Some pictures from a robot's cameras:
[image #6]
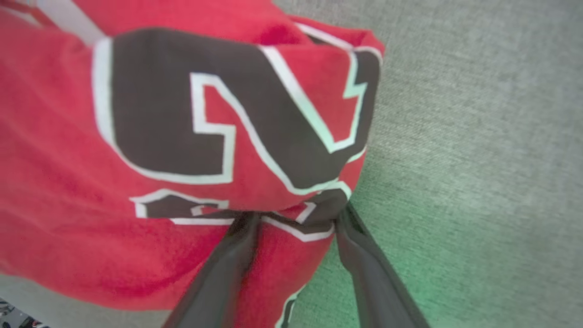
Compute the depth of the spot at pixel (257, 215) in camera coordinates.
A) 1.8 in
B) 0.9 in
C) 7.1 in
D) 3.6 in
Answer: D
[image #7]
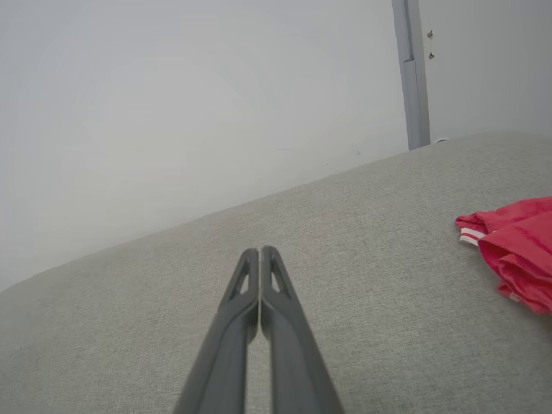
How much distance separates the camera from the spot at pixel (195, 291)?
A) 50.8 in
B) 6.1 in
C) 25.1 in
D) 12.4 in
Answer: D
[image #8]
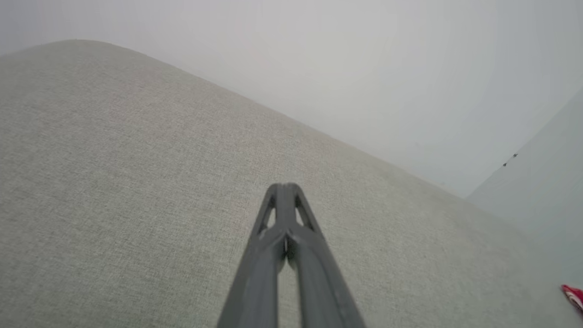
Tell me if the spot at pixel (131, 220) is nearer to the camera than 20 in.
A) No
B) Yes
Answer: B
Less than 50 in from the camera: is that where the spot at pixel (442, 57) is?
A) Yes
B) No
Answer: A
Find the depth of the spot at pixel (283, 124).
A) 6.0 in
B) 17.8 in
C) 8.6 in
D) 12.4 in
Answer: B
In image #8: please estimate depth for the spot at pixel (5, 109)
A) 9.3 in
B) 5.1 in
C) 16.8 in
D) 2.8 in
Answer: A
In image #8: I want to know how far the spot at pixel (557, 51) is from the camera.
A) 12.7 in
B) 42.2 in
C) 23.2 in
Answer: C
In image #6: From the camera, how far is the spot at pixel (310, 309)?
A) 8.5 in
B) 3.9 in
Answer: B
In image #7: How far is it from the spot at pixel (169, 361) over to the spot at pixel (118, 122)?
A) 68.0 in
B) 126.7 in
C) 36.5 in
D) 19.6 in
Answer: D
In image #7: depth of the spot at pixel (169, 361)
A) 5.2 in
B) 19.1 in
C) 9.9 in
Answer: C
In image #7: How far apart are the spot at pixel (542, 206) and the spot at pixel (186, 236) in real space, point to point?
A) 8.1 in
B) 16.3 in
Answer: B
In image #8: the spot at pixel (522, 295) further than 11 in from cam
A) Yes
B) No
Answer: A
